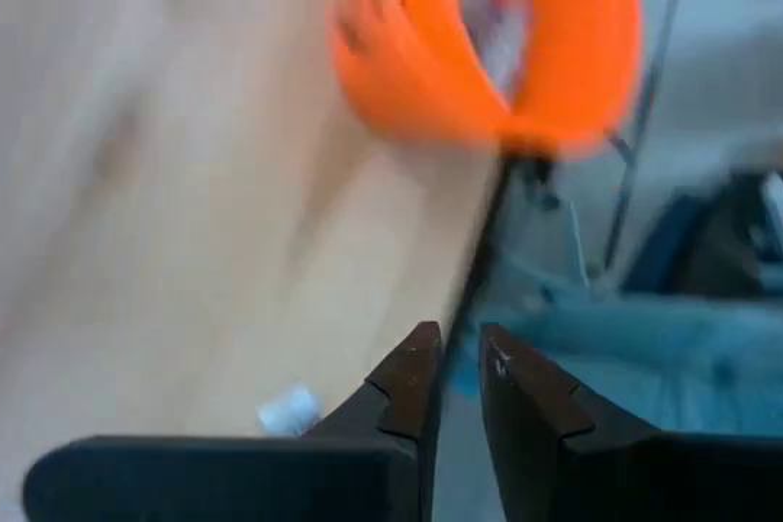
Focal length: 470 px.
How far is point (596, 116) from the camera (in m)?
0.24
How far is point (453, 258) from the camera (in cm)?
33.7
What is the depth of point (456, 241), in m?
0.34
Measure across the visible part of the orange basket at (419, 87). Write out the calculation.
Real size: about 16.5 cm
Edges: (340, 76), (638, 76)
Size in pixels = 638 - 340 = 298 px
